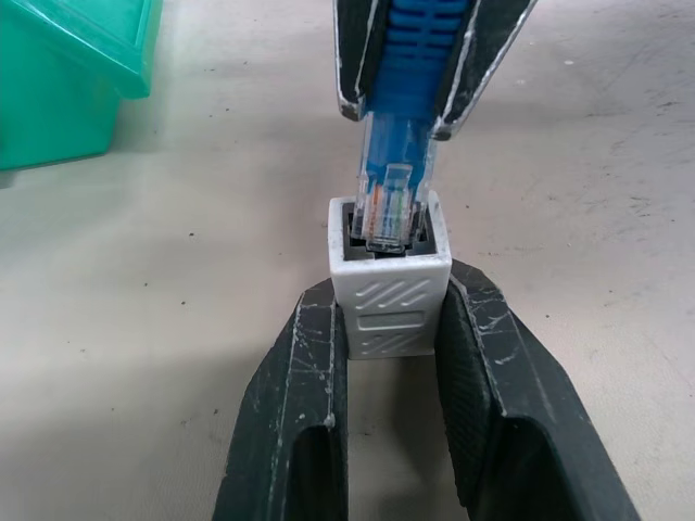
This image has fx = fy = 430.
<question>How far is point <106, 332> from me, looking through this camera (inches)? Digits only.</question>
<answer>4.0</answer>
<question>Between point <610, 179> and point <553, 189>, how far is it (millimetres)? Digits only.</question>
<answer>17</answer>
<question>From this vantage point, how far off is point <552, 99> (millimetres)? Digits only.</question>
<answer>142</answer>
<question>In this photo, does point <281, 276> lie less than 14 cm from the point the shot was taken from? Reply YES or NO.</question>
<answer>YES</answer>
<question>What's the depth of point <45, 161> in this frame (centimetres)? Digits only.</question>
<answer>14.2</answer>
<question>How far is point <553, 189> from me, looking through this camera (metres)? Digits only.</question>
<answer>0.118</answer>
